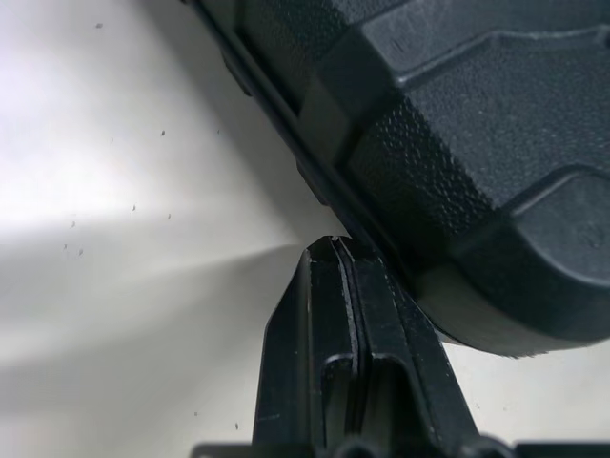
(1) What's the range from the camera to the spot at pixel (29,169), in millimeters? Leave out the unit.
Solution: 100
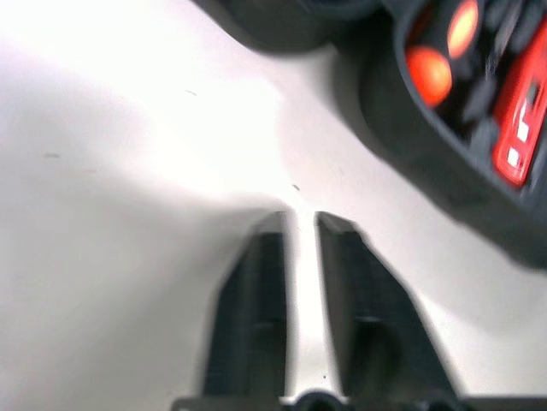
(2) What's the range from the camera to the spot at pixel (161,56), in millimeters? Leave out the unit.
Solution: 106
